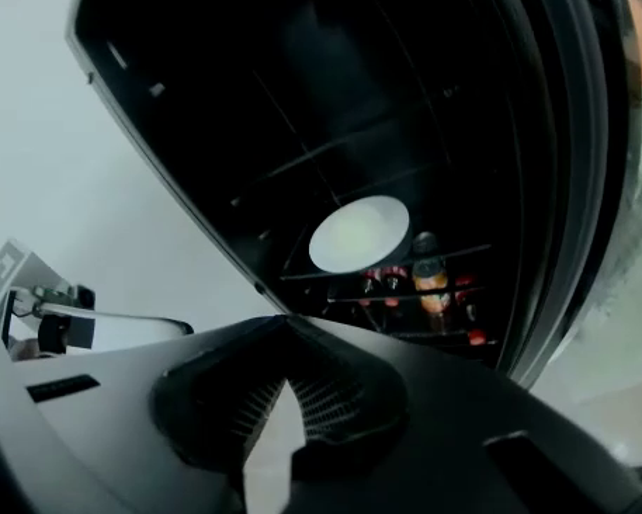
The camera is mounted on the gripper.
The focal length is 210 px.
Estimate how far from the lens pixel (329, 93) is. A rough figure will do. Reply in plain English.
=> 0.33 metres.
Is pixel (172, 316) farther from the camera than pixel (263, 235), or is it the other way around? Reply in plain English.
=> That would be pixel (172, 316).
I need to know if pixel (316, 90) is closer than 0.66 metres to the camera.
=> yep
